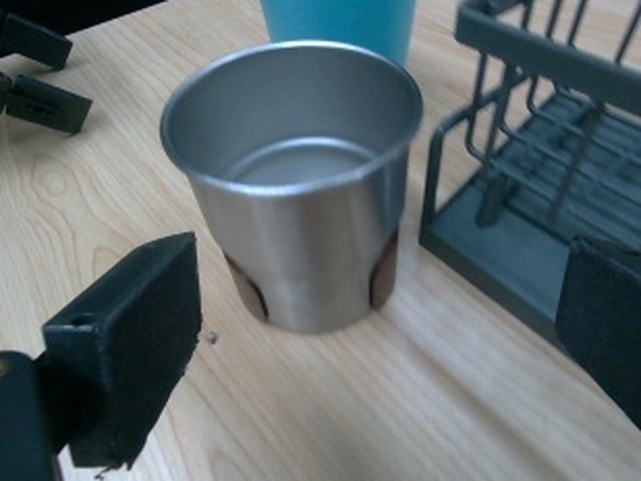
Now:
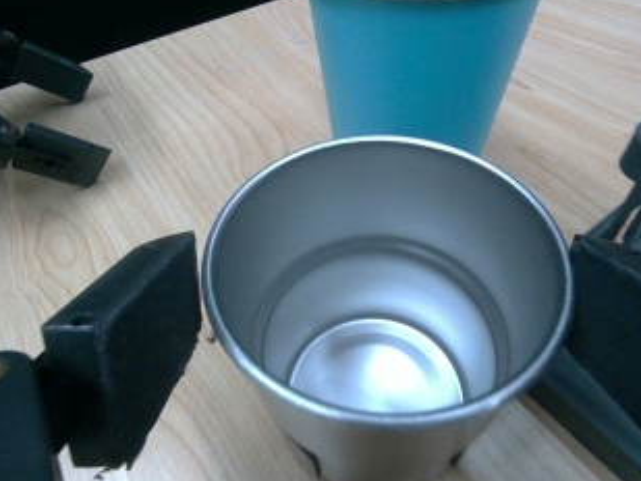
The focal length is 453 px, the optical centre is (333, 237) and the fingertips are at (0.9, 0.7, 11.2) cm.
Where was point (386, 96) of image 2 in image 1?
[314, 23]
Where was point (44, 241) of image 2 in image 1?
[38, 177]
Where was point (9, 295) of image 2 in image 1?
[11, 218]
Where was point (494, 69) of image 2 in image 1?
out of view
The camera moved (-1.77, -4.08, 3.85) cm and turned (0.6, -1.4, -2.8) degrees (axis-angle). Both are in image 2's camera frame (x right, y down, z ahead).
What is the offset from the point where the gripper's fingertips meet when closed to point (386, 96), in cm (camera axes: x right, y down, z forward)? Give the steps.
In image 1: (314, 23)
Lens distortion: small
Without the rotation = (314, 23) rotated by (-0.6, 1.4, 2.8) degrees = (335, 28)
Disparity in y = 28 - 96 = -68 px
Pixels from centre = 28 - 237 = -209 px
Depth = (focal length × move down - pixels from centre × move ahead) / disparity = (453 × (-4.08) - (-209) × 3.85) / (-68) = (-1848.24 - (-804.65)) / (-68) = -1043.59 / (-68) = 15.3 cm
Right of the camera = (x - centre x) × depth / focal length = (386 - 333) × 15.3 / 453 = 1.8 cm
Down from the camera = (y - centre y) × depth / focal length = (96 - 237) × 15.3 / 453 = -4.8 cm
Offset = (right, down, depth) - fingertips = (1.8, -4.8, 15.3) - (0.9, 0.7, 11.2) = (0.9, -5.5, 4.1) cm
Between the fingers? no
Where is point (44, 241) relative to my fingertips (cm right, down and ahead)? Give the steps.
In image 1: (38, 177)
Lens distortion: small
Without the rotation = (38, 177) rotated by (-0.6, 1.4, 2.8) degrees = (57, 169)
Disparity in y = 169 - 241 = -72 px
Pixels from centre = 169 - 237 = -68 px
Depth = (focal length × move down - pixels from centre × move ahead) / disparity = (453 × (-4.08) - (-68) × 3.85) / (-72) = (-1848.24 - (-261.8)) / (-72) = -1586.44 / (-72) = 22.0 cm
Right of the camera = (x - centre x) × depth / focal length = (44 - 333) × 22.0 / 453 = -14.0 cm
Down from the camera = (y - centre y) × depth / focal length = (241 - 237) × 22.0 / 453 = 0.2 cm
Offset = (right, down, depth) - fingertips = (-14.0, 0.2, 22.0) - (0.9, 0.7, 11.2) = (-14.9, -0.5, 10.8) cm
Between the fingers? no
